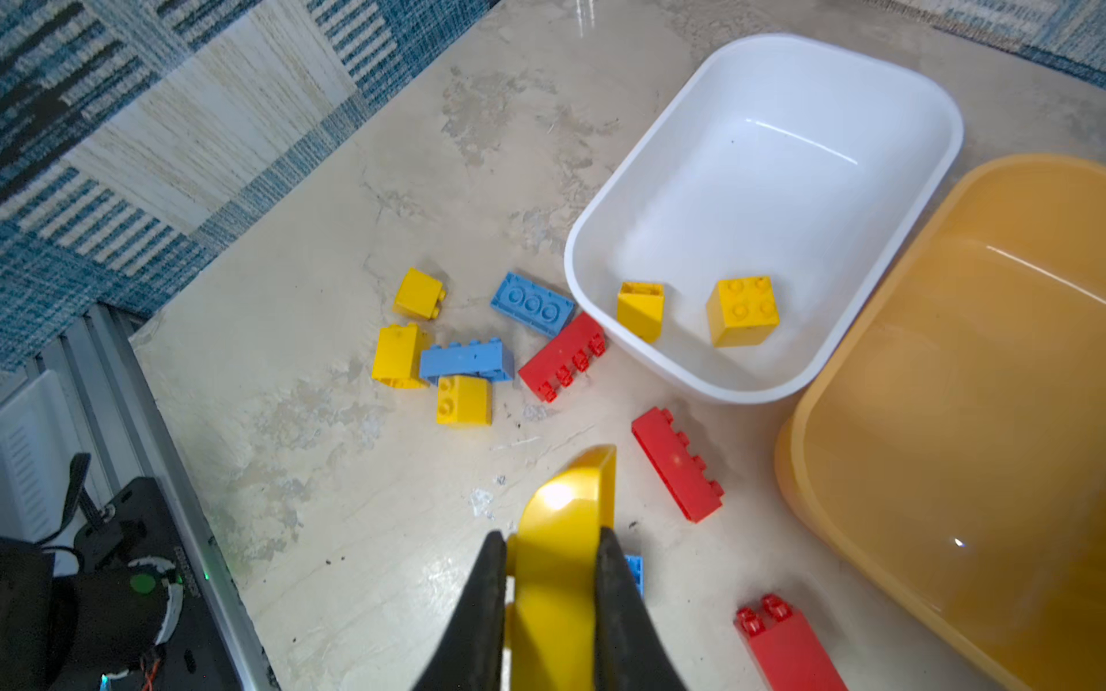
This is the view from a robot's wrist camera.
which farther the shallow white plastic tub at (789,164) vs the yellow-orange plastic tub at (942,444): shallow white plastic tub
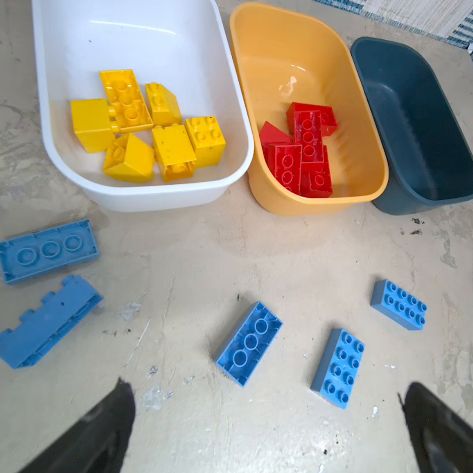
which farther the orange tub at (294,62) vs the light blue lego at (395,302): orange tub
